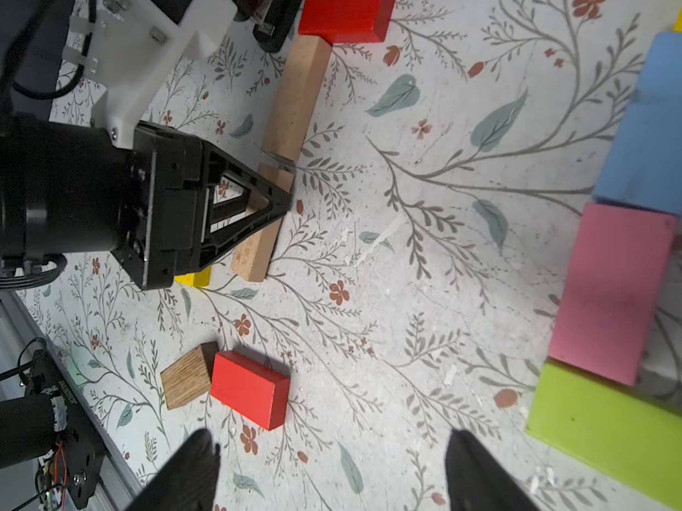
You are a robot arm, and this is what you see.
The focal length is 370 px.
Image vertical correction to aim the jaws at the red block @ <348, 11> = up
Image vertical correction to aim the jaws at the pink block @ <621, 250> = up
Image vertical correction to aim the jaws at the lime green block @ <669, 455> = down
sideways move to the lime green block @ <669, 455> = 12 cm to the right
the pink block @ <621, 250> left-right offset from the fingertips = 11 cm to the right
fingertips to the lime green block @ <669, 455> along approach axis = 2 cm
remaining gripper advance to the red block @ <348, 11> = 19 cm
